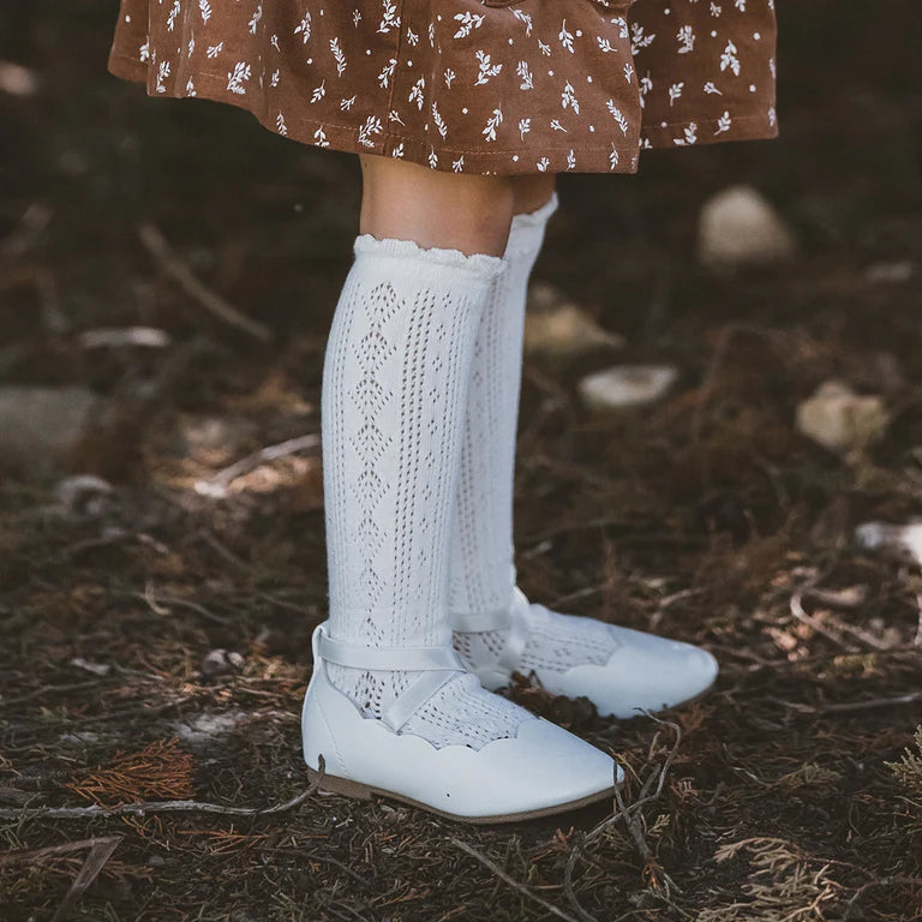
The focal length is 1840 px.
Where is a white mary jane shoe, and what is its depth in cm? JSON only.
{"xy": [445, 768], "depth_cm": 92.8}
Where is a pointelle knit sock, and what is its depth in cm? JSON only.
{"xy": [401, 472], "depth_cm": 93.1}
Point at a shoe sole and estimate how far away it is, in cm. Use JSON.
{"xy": [476, 820], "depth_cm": 92.9}
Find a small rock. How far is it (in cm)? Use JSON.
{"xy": [627, 385], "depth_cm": 158.0}
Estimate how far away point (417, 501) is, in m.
0.937
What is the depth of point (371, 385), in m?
0.923
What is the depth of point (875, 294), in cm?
181.5
